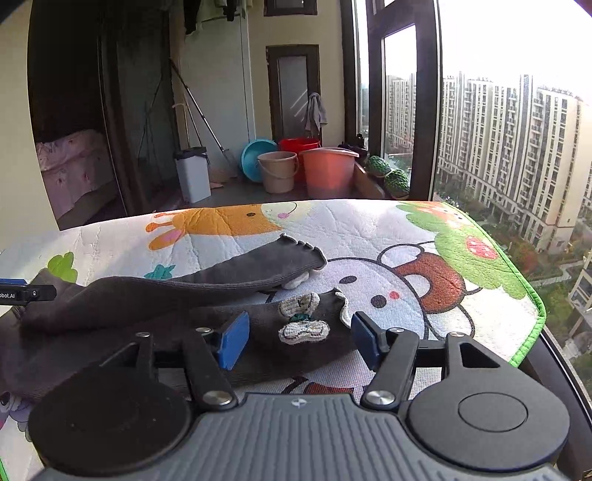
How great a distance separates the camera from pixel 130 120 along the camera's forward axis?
133.9 cm

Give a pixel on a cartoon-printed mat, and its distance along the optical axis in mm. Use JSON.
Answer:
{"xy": [370, 236], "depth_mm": 372}

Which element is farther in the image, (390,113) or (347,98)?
(347,98)

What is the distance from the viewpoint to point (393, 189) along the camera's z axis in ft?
4.026

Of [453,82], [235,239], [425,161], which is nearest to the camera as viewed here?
[235,239]

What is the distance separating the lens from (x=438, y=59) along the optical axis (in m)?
0.757

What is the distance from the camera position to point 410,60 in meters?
1.035

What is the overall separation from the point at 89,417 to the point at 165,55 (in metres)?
2.620

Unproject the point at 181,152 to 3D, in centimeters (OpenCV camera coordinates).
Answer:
(-84.8, -72.0, 178.8)

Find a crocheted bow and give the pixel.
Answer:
(302, 320)

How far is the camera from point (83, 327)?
8.45 inches

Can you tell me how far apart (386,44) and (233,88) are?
1.281m

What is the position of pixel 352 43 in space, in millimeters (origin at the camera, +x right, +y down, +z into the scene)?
(437, -1711, 1764)

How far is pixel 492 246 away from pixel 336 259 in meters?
0.257

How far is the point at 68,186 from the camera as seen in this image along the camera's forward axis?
1.384m

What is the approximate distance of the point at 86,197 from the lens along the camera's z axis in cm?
162.1

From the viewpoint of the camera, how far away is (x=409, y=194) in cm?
111.9

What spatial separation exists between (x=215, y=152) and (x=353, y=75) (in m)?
1.332
